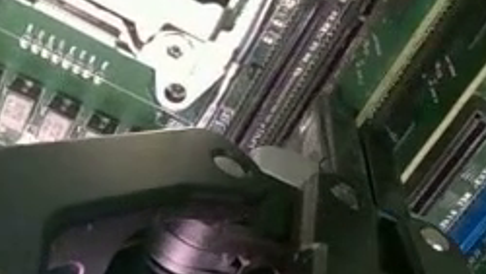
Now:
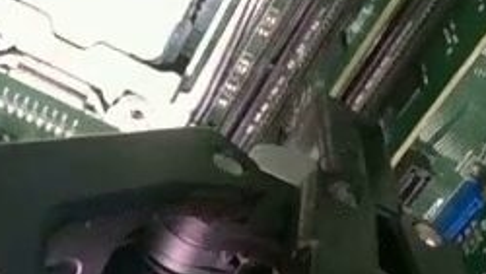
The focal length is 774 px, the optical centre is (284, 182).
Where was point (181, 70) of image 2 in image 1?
[224, 2]
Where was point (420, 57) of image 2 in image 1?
out of view
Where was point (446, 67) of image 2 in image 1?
out of view
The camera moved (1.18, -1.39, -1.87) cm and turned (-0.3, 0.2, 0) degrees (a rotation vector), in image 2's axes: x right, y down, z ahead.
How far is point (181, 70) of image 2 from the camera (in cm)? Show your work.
In image 1: (224, 2)
Lens distortion: small
With the camera's turn undone = (224, 2) rotated by (0.3, -0.2, 0) degrees = (221, -2)
Disparity in y = -2 - 70 = -72 px
Pixels from centre = -2 - 182 = -184 px
Depth = (focal length * move down - pixels from centre * move ahead) / disparity = (774 * (-1.39) - (-184) * (-1.87)) / (-72) = (-1075.86 - 344.08) / (-72) = -1419.94 / (-72) = 19.7 cm
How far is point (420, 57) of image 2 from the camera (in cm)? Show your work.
In image 1: out of view, so can't triangulate
Estimated depth ≈ 18.5 cm
